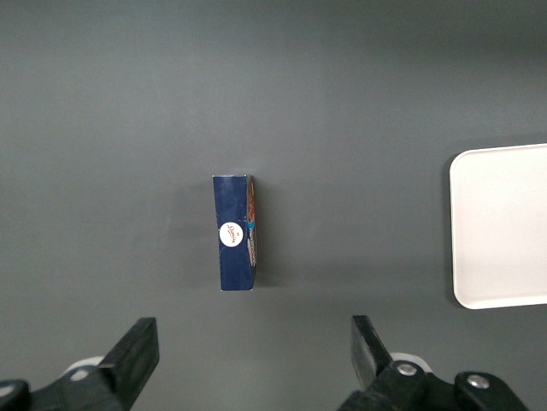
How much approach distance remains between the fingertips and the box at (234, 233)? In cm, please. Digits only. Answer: 28.6
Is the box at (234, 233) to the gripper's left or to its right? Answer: left
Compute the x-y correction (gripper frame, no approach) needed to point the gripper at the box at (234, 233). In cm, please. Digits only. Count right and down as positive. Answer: -4.2, 2.7
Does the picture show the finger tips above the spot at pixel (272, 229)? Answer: no
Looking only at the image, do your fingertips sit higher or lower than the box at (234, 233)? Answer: lower
